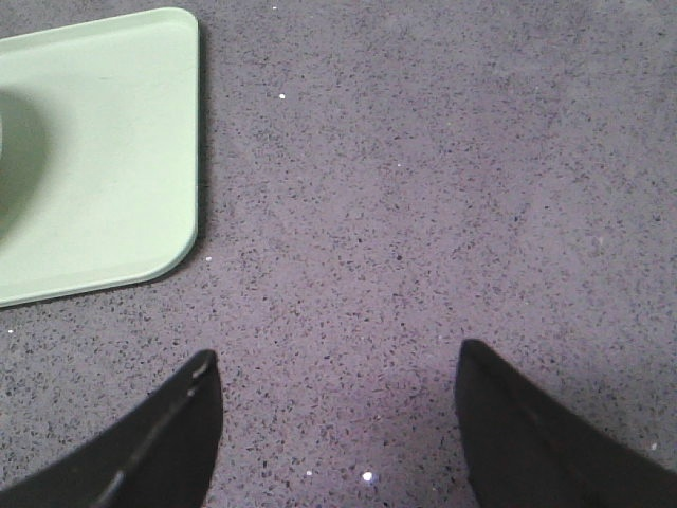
Input: How far does the surface at 600,25 lie from the point of view of this shot? In millimeters, please. Number only.
Output: 390
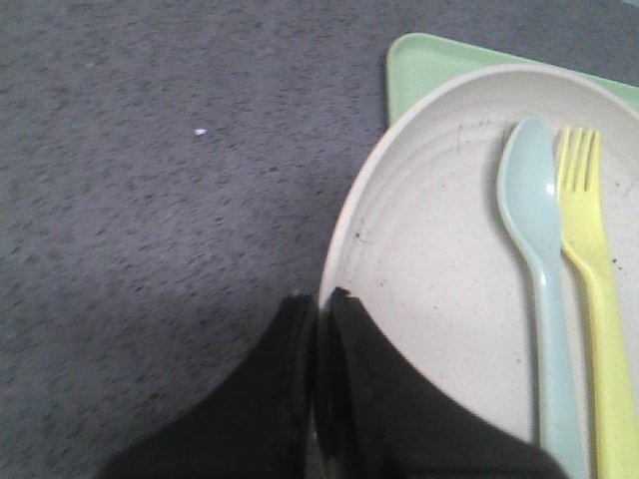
Input: How far does the surface at 100,157 lie from the point of view of this shot? In millimeters, please. Number only.
Output: 265
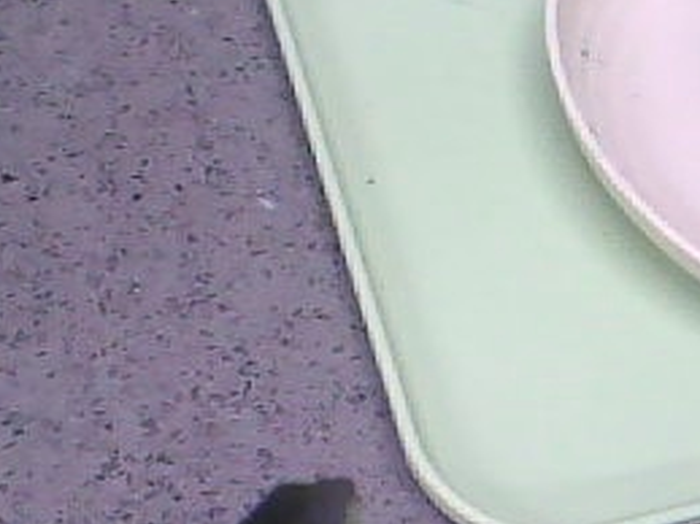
Input: How far does the surface at 25,344 lie from the point of view of this shot? In millimeters, please. Number only.
Output: 319
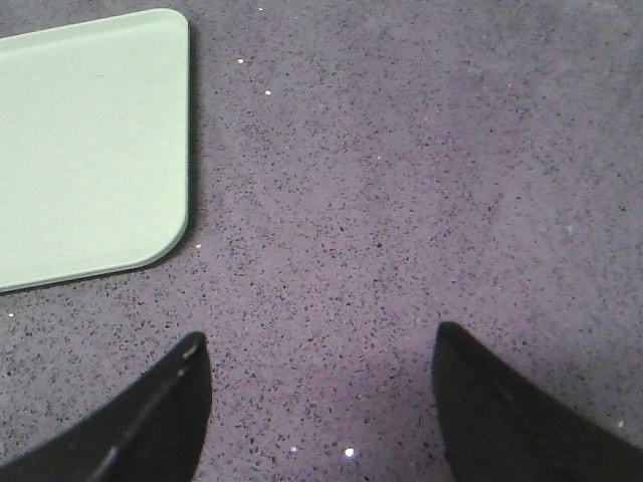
Input: How far does the surface at 502,338 lie from the point of view of this shot? In millimeters, please. Number only.
Output: 270
